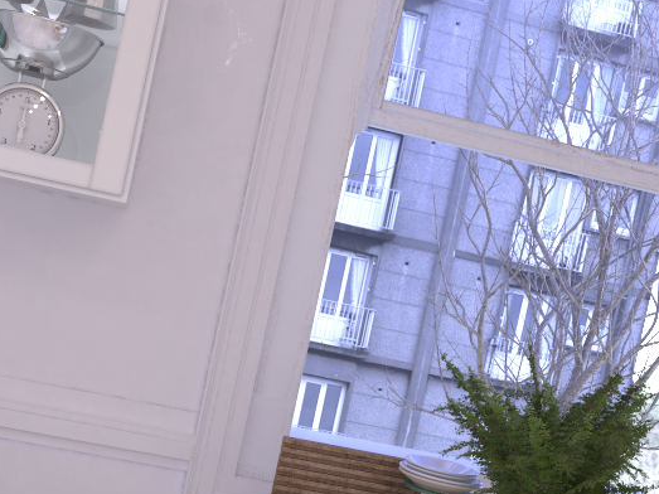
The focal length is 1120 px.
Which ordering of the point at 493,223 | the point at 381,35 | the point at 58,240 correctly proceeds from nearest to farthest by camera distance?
the point at 58,240 < the point at 381,35 < the point at 493,223

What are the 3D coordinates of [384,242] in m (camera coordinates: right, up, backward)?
(0.29, 0.02, -5.95)

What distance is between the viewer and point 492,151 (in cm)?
271

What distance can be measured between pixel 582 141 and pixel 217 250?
3.13 feet

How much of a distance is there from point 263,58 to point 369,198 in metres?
3.48

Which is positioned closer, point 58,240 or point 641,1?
point 58,240

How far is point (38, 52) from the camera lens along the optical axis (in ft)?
6.58

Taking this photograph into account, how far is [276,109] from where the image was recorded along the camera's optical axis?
2.47 meters

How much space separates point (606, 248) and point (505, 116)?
183 centimetres

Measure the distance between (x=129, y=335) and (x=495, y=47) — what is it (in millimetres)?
1112

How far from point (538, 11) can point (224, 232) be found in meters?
0.95

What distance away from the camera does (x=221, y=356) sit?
2456 mm

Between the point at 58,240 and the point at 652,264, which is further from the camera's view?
the point at 652,264

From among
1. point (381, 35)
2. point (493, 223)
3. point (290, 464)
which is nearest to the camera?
point (290, 464)

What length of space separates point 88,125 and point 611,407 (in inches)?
41.7

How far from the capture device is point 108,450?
241cm

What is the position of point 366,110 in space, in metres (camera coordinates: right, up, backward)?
(0.09, 0.32, -2.65)

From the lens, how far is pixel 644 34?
279 centimetres

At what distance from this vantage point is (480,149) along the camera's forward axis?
8.87ft

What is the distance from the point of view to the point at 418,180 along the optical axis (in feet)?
19.6

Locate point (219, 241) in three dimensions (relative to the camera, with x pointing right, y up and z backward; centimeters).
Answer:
(-24, 1, -246)

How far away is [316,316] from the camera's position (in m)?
5.89

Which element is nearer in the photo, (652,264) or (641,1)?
(641,1)
